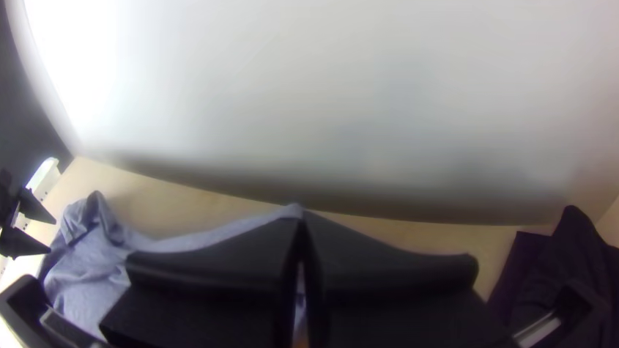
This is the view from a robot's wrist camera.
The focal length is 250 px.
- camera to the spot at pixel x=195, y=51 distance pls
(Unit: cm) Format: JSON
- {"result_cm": 31.8}
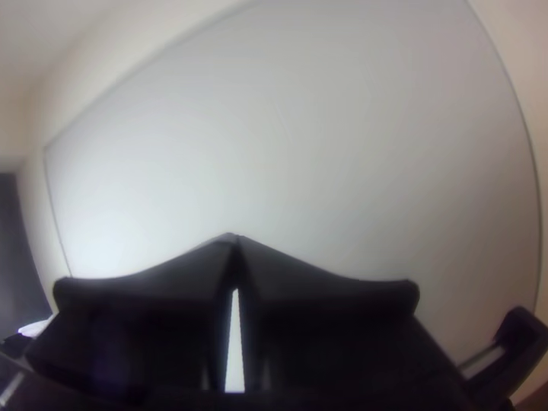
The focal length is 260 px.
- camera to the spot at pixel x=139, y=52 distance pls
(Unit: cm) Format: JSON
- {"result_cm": 65.2}
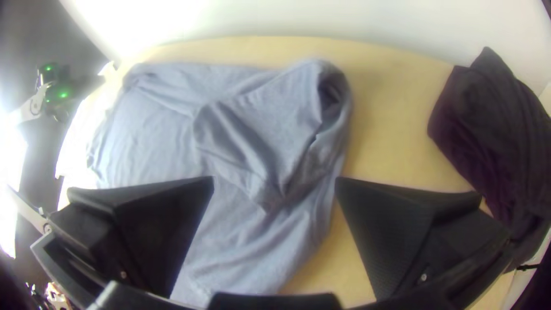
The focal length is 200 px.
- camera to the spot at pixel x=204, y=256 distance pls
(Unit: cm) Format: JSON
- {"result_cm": 19.9}
